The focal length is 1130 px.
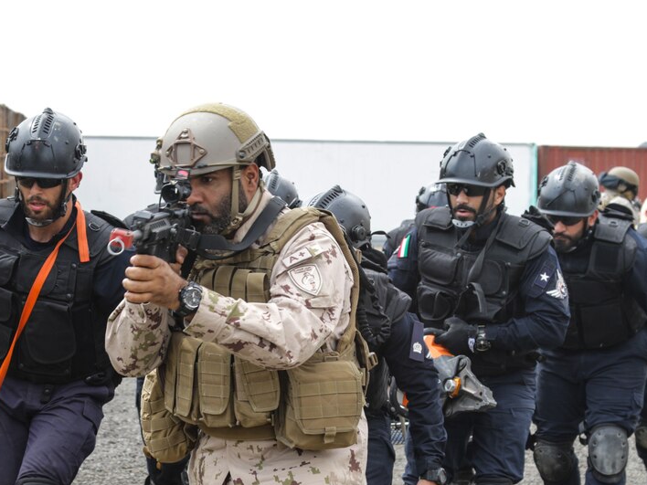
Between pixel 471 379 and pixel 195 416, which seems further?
pixel 471 379

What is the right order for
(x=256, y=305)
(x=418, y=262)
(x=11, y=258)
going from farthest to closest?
(x=418, y=262) > (x=11, y=258) > (x=256, y=305)

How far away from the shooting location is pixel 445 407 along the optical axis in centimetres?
505

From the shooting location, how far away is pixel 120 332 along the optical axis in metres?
3.33

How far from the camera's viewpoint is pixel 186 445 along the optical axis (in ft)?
11.8

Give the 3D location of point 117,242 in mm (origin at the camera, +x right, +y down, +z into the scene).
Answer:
(-559, 0, 3102)

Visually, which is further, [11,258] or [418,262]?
[418,262]

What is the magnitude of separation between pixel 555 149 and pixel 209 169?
32851mm

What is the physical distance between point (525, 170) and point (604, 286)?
96.0 feet

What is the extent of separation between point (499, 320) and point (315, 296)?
2.47 m

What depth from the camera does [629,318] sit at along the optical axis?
244 inches

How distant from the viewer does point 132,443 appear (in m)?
9.18

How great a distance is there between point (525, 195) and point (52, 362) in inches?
1239

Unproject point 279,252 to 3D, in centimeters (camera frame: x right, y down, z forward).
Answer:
(-13, 3, 328)

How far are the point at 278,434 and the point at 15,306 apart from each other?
1.91 m

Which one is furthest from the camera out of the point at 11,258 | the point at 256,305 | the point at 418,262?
the point at 418,262

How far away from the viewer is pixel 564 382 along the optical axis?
6359 mm

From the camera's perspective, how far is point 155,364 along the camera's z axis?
11.3 feet

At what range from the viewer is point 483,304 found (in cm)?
534

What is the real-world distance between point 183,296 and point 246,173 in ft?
1.95

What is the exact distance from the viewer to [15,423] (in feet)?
15.6

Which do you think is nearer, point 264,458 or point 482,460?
point 264,458

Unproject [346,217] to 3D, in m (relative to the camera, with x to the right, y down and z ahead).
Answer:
(0.11, -0.11, 5.24)
